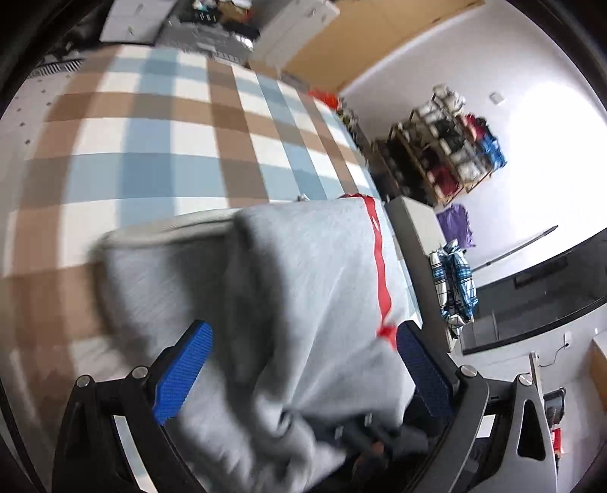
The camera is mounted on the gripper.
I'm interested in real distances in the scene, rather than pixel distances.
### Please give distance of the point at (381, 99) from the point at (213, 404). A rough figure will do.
2138 millimeters

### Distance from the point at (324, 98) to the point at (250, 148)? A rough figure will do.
1538 millimeters

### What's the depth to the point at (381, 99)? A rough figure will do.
1543 millimeters

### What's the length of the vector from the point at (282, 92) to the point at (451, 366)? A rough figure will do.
597 millimeters

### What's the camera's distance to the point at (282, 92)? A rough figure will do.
455 millimeters

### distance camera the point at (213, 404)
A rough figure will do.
149 millimeters

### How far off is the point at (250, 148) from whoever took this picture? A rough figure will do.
328 millimeters

